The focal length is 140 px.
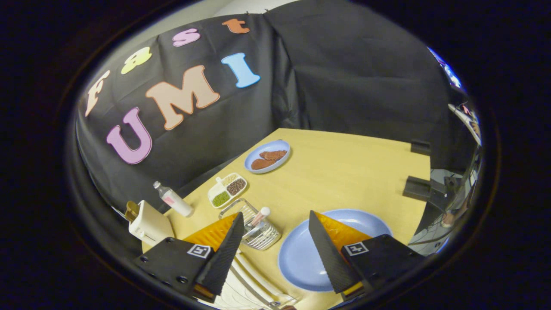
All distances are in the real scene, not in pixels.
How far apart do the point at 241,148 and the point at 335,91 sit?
769 millimetres

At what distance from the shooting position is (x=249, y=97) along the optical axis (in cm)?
80.5

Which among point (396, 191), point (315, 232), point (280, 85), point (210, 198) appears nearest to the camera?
point (315, 232)

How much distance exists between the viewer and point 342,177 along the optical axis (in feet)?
1.241

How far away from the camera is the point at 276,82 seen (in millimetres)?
874

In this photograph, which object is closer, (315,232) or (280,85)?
(315,232)

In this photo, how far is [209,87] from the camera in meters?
0.631

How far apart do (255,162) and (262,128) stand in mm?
413

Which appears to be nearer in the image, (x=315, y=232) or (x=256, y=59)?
(x=315, y=232)

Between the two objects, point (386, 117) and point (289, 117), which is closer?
point (386, 117)

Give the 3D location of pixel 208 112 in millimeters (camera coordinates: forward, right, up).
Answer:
(691, -395, 317)

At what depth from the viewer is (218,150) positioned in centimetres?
80.8

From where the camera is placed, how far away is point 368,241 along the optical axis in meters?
0.064

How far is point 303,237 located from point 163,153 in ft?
2.637

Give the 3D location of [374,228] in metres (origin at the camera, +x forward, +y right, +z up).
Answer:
(0.196, 0.189, -0.152)

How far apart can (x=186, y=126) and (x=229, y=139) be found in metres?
0.287

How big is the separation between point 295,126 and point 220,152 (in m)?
0.580

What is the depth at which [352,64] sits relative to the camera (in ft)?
1.807

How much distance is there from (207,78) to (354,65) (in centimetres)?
86.2

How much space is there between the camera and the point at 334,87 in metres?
0.757

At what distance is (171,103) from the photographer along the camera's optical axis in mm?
524

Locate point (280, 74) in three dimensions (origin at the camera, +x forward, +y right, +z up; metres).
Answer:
(0.848, 0.012, 0.724)

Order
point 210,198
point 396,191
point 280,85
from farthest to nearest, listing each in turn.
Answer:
point 280,85 → point 210,198 → point 396,191
